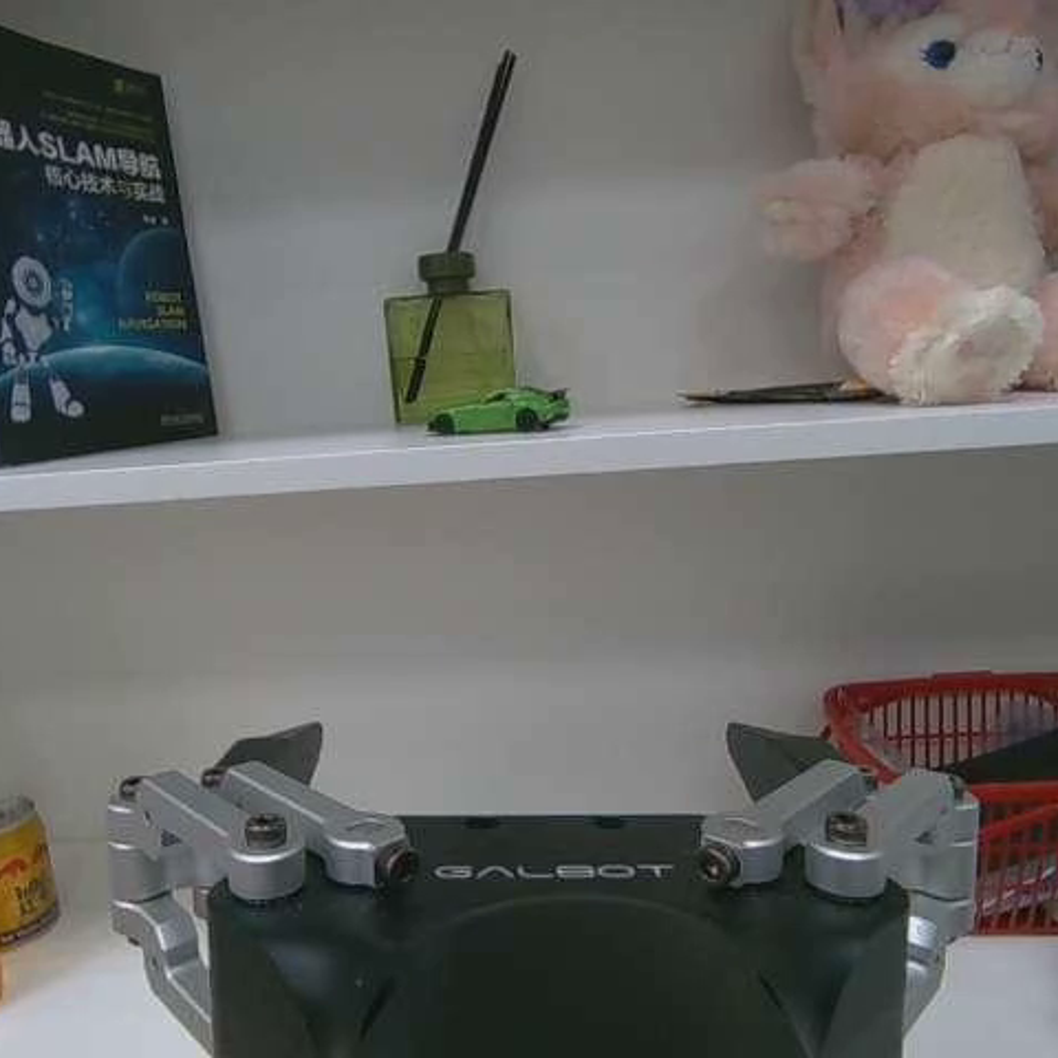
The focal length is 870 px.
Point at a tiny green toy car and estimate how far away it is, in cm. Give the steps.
Location: (499, 411)
Edges: (432, 417), (570, 405)
Size in the image = sqrt((570 - 432)^2 + (417 - 405)^2) = 139 px
Physical size ≈ 7.7 cm
Depth = focal length * physical size / size in the image = 870 * 7.7 / 139 = 48.2 cm
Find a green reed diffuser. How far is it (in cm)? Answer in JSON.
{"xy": [450, 340], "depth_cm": 61.5}
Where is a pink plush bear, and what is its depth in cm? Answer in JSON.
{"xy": [975, 199], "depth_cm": 50.8}
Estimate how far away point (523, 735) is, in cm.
71.4
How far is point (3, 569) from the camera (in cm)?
70.9
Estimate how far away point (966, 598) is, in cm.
67.4
